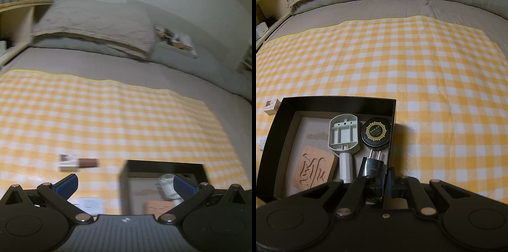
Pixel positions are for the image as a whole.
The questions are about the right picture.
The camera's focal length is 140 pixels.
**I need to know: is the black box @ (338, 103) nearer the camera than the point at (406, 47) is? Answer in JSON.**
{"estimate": true}

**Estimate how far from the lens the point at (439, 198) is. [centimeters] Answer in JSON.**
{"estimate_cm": 6.6}

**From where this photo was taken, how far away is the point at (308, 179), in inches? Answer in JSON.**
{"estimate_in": 7.8}

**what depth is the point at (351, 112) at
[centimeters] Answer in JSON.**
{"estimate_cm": 24.0}

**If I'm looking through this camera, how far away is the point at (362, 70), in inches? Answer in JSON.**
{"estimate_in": 12.2}

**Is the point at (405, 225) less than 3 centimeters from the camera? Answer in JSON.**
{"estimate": false}

